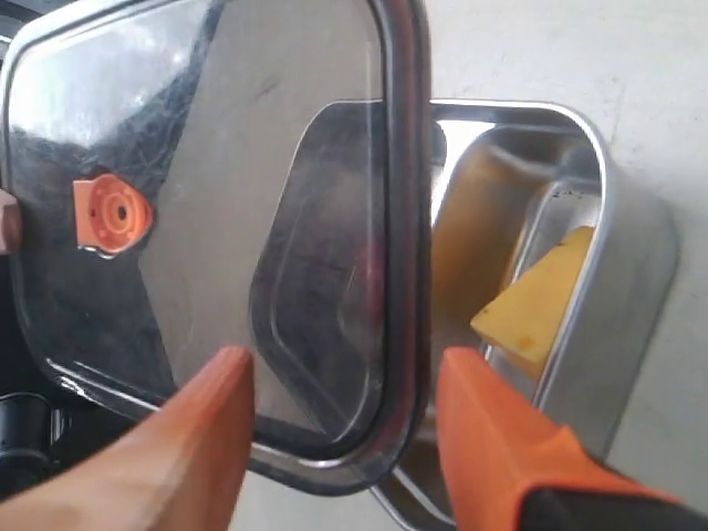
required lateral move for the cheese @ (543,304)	right
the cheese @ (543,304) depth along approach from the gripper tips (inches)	3.3
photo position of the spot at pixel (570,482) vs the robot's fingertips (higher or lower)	lower
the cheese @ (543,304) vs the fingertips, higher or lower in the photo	higher
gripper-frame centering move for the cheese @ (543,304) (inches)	right 2.9 and down 0.9
